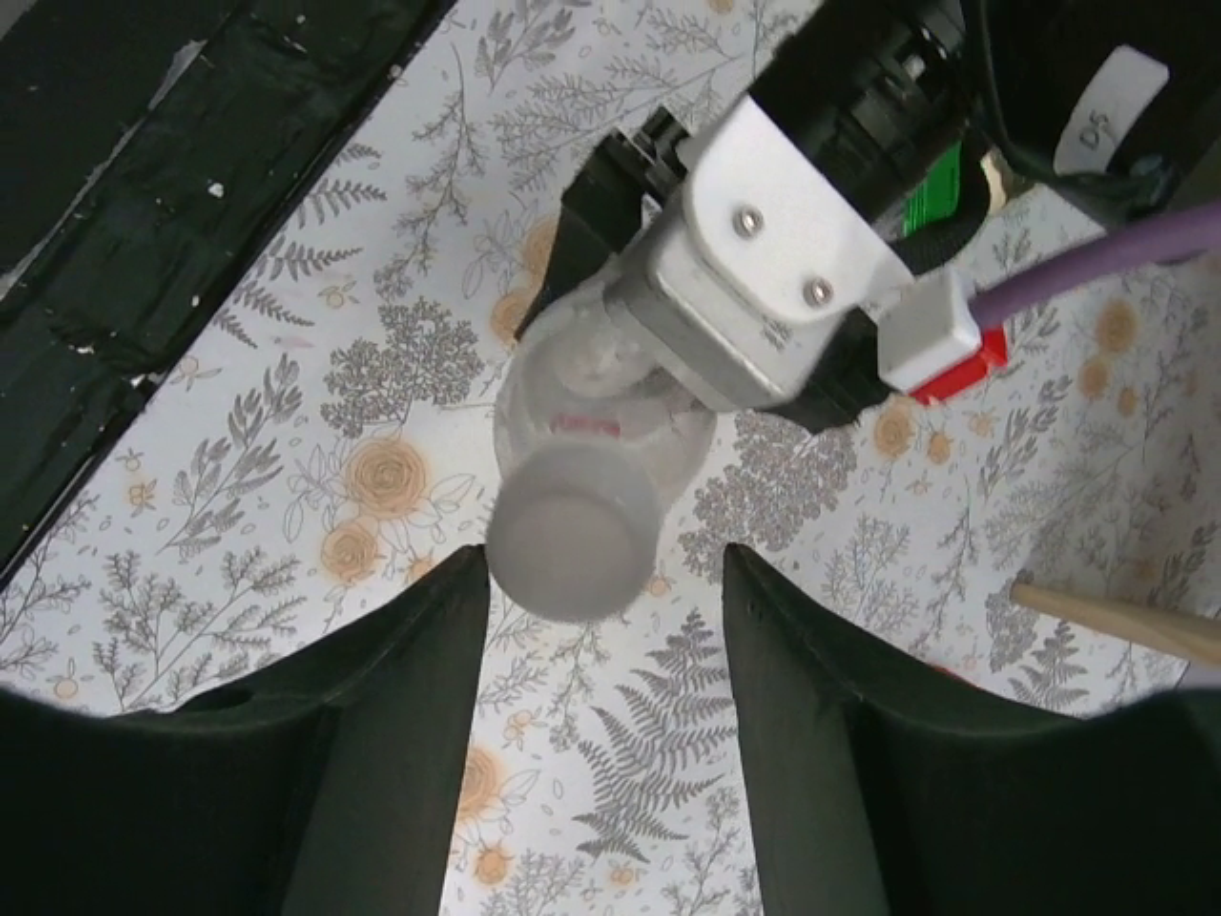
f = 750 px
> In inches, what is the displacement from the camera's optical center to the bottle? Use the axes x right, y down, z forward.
(-0.1, -0.2, 5.4)
